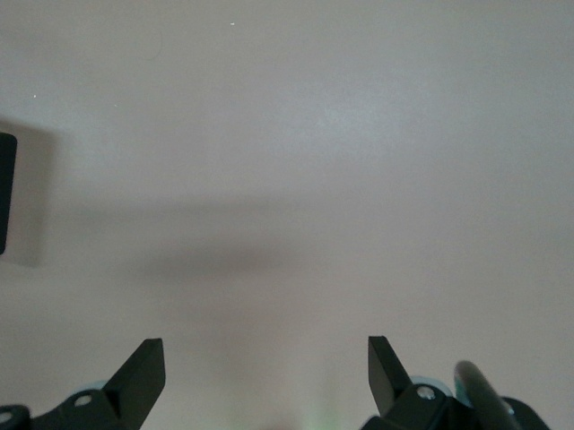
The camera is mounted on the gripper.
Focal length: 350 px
From where the picture was taken, the spot at (150,149) is about 60.2 cm away.
A straight line from the spot at (520,192) to the spot at (360,320) would be 36.7 cm long.
The camera sees the spot at (520,192) at a depth of 60.6 cm.
The depth at the spot at (421,102) is 58.2 cm.
The depth at the spot at (232,154) is 60.2 cm.
The picture puts the spot at (79,136) at a depth of 60.0 cm.
